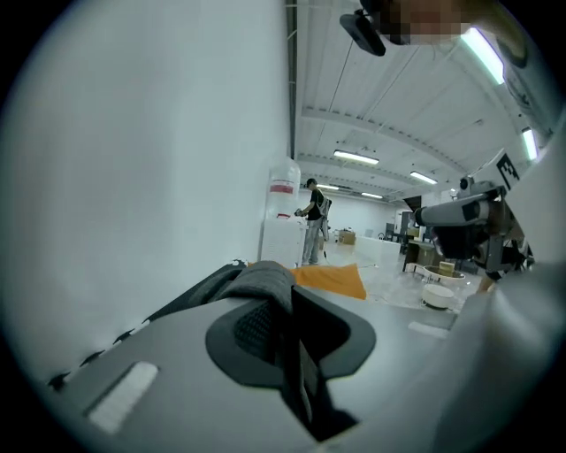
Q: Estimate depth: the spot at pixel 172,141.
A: Somewhere near 0.6 ft.
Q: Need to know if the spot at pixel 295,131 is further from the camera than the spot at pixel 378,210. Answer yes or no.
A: no
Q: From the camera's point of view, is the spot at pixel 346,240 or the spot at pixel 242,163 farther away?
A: Farther: the spot at pixel 346,240
